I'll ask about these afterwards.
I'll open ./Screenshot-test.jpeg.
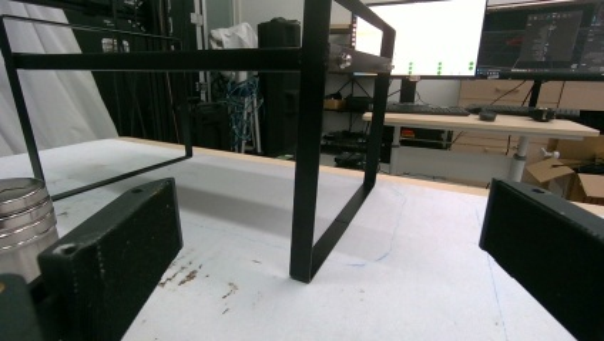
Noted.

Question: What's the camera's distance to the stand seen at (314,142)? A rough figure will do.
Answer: 175 mm

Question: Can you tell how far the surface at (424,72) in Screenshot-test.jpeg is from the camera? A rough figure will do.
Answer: 1513 mm

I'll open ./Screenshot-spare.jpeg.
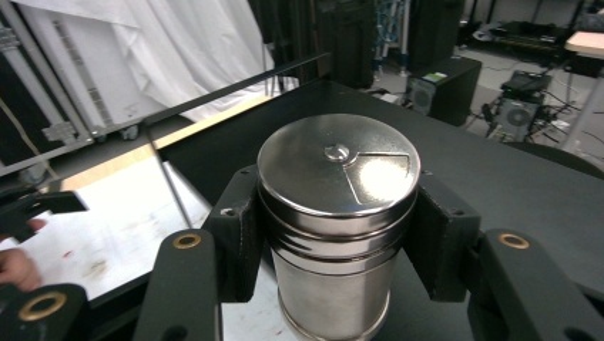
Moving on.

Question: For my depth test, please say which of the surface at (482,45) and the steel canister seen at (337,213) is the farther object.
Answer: the surface at (482,45)

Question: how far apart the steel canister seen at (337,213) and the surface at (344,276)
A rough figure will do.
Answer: 19 mm

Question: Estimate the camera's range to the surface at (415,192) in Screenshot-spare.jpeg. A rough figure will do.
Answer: 73 mm

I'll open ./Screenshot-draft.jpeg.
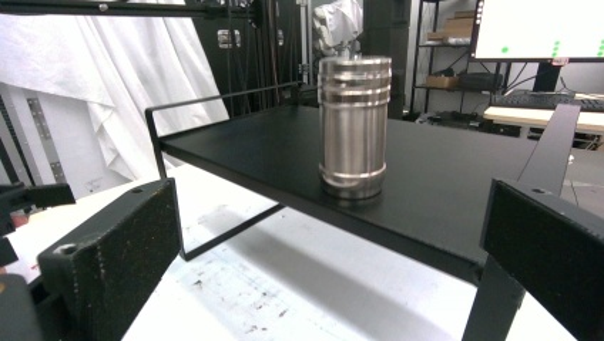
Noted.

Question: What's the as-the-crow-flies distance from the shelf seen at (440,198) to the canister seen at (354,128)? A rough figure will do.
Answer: 69 mm

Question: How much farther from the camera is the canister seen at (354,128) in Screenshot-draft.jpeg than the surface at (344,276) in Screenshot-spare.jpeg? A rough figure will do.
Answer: 93 mm

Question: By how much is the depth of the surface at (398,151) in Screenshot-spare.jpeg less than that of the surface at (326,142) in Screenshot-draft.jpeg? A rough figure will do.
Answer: 100 mm

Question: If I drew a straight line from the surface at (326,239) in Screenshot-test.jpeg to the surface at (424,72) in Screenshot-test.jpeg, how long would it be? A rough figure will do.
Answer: 1481 mm

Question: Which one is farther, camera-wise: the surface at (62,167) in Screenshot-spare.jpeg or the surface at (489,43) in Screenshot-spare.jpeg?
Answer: the surface at (489,43) in Screenshot-spare.jpeg

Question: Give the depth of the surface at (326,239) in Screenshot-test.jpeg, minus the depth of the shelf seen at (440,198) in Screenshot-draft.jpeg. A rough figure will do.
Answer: 78 mm

